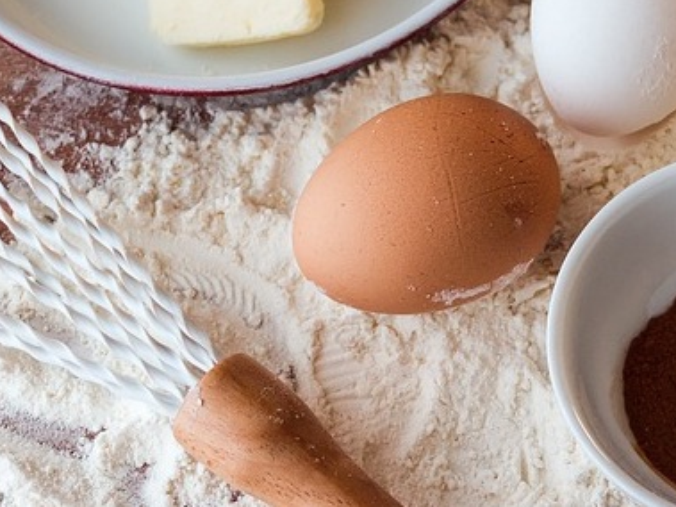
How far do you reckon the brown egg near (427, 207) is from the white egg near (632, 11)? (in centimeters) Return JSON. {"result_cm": 6.0}
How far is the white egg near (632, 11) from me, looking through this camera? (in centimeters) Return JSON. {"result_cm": 43.7}
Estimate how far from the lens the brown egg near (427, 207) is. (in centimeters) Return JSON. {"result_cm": 42.0}
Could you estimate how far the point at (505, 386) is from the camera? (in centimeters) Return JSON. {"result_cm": 44.1}
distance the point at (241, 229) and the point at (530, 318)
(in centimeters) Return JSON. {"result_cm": 6.5}
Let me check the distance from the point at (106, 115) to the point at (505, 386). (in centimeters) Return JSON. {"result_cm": 11.0}
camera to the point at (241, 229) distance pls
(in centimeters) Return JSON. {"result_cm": 45.6}
